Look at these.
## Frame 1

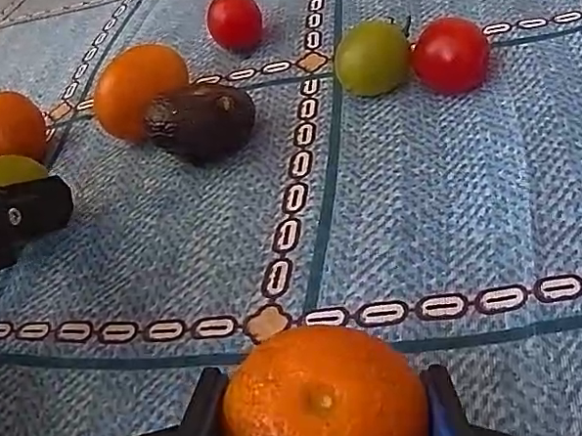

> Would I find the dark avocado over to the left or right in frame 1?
Left
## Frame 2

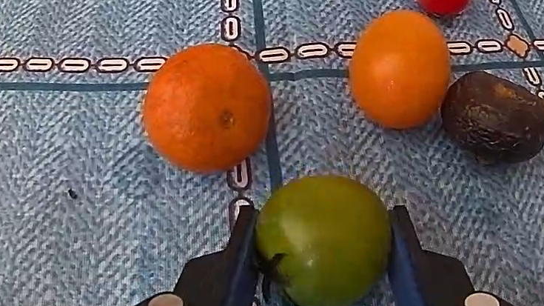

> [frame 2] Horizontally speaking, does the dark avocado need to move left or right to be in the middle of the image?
Left
